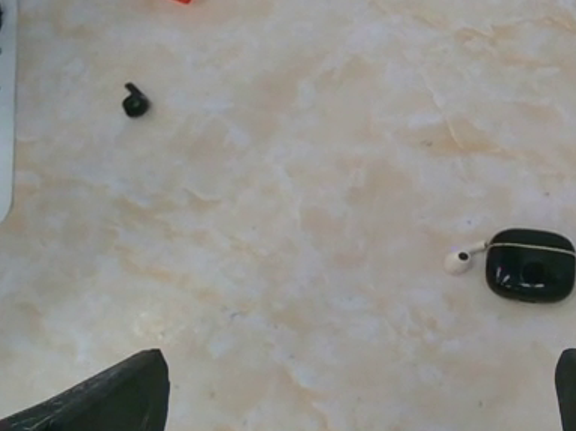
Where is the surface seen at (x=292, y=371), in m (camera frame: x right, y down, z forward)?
(0.003, 0.094, 0.390)

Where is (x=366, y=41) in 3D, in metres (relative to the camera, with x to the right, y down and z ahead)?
(0.059, -0.128, 0.489)

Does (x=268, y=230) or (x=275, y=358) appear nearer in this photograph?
(x=275, y=358)

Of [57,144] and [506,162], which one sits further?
[57,144]

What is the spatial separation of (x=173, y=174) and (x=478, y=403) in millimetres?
255

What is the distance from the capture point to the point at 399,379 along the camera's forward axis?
375mm

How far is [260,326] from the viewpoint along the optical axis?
40.6 cm

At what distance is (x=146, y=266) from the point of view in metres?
0.439

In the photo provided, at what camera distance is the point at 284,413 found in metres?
0.379

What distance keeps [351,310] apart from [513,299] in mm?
99

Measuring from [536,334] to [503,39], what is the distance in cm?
22.2

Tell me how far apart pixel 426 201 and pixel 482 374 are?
11.9 cm

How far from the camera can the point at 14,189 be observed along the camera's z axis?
48.5cm

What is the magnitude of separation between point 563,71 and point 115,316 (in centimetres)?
34.7

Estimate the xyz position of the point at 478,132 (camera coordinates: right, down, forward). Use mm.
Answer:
(131, -57, 438)

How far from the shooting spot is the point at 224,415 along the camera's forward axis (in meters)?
0.386

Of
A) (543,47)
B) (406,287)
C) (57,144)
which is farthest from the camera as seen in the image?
(57,144)

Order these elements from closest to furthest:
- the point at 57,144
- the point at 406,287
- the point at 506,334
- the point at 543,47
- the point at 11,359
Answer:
the point at 506,334 < the point at 406,287 < the point at 11,359 < the point at 543,47 < the point at 57,144

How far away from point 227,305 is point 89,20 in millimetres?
269

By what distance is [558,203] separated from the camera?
0.405 meters

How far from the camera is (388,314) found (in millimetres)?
393

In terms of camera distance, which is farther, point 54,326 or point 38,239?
point 38,239

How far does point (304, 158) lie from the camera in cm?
45.4
